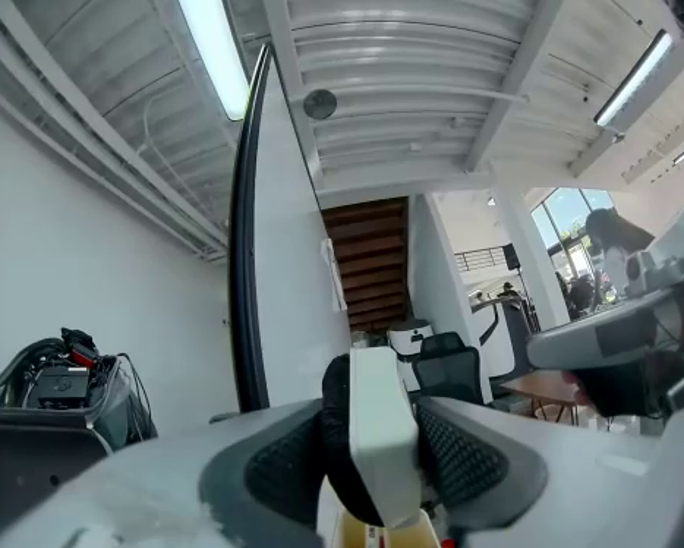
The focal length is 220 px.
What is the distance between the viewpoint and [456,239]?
2.964 metres

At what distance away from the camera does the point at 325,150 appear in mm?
1912

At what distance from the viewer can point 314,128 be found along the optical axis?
168.4cm

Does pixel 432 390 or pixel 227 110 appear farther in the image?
pixel 432 390

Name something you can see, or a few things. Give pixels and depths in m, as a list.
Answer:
- eraser (378,438): 0.068 m

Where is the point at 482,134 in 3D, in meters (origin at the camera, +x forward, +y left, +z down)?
(1.695, -1.316, -1.385)

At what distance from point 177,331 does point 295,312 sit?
8.463 ft

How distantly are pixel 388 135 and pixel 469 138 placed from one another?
837mm

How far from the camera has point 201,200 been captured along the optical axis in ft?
7.213

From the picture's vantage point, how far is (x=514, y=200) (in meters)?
1.863

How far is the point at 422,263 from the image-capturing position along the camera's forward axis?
2603 mm

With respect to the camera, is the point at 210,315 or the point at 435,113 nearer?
the point at 435,113

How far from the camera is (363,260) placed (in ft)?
9.689

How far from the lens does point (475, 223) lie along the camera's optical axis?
291.5 centimetres

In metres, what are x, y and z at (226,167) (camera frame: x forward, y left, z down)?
(1.908, 1.108, -1.010)

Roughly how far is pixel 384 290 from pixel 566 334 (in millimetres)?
3150

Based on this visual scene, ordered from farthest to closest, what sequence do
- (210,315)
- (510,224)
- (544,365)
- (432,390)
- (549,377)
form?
(210,315), (510,224), (432,390), (549,377), (544,365)

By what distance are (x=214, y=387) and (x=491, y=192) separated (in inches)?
159.63
